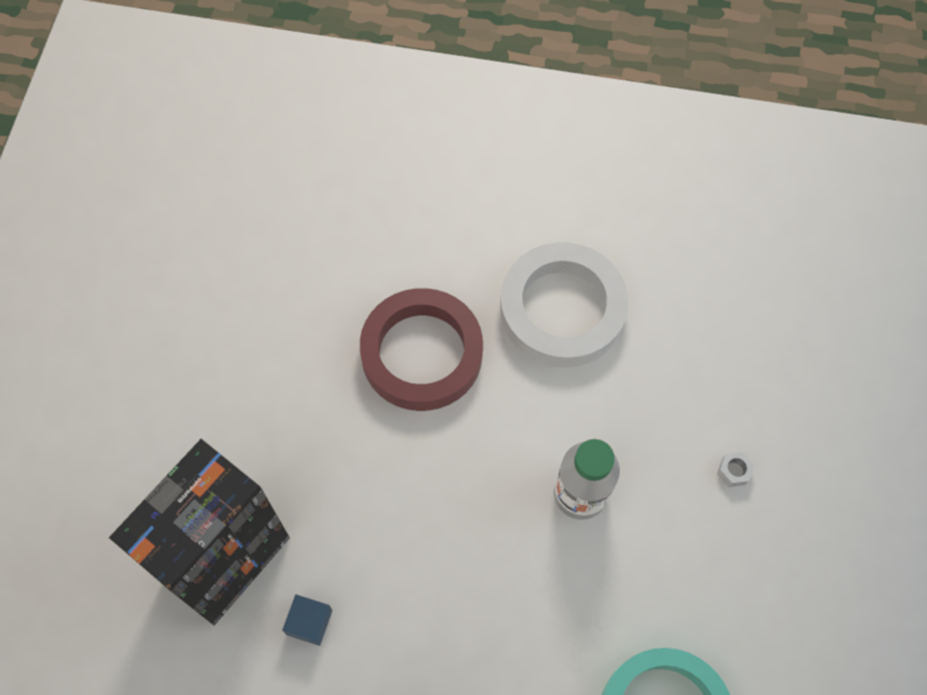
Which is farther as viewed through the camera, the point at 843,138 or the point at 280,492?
the point at 843,138

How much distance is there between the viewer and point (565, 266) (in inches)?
39.53

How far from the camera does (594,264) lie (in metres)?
0.99

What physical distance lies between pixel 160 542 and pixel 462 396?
310 millimetres

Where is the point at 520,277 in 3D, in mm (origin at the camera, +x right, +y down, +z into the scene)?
(52, -63, 986)

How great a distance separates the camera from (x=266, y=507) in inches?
31.84

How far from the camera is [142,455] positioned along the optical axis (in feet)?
3.09

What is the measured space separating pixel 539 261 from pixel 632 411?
0.16m

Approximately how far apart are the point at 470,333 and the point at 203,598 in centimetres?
31.9

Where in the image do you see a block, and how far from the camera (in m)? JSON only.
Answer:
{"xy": [307, 620], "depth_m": 0.863}

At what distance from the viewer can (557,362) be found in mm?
968

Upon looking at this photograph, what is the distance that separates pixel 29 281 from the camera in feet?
3.30

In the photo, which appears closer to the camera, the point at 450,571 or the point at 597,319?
the point at 450,571

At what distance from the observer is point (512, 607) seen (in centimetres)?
89.4

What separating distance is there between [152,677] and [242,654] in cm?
7.3

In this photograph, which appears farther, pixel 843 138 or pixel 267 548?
pixel 843 138

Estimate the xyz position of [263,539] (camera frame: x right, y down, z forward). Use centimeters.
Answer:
(-15.6, 14.9, 85.1)

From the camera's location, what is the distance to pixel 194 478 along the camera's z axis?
2.528ft
